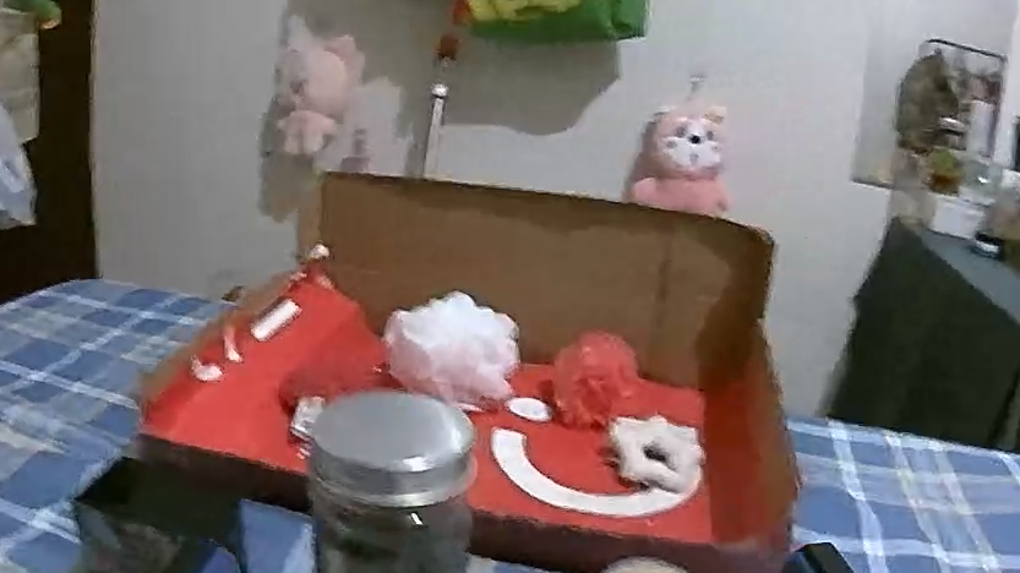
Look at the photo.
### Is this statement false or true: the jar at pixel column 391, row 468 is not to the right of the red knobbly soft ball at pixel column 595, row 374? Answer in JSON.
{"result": "true"}

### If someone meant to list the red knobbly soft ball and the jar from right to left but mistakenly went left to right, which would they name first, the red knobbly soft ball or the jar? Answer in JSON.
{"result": "the jar"}

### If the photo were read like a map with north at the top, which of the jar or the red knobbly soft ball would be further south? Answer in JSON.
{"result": "the jar"}

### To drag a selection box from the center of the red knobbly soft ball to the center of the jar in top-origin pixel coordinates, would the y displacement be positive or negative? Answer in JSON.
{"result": "positive"}

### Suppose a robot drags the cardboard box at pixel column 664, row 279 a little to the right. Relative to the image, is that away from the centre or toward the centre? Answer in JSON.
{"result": "away from the centre"}

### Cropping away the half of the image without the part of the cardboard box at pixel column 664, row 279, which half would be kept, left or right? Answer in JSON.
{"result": "right"}

